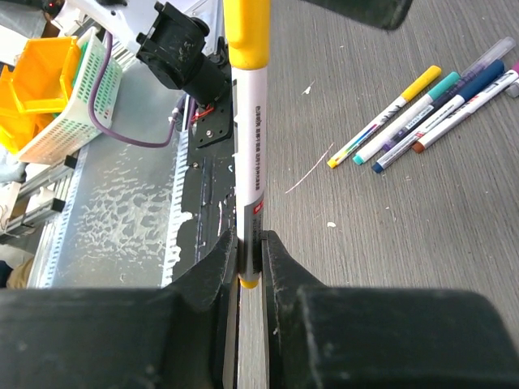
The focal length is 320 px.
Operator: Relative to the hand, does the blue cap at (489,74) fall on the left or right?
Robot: Right
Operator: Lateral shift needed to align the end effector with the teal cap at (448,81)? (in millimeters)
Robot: Right 185 mm
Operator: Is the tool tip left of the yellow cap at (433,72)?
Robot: Yes
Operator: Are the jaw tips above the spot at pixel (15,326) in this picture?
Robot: Yes
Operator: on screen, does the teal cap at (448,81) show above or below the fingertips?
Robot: Above
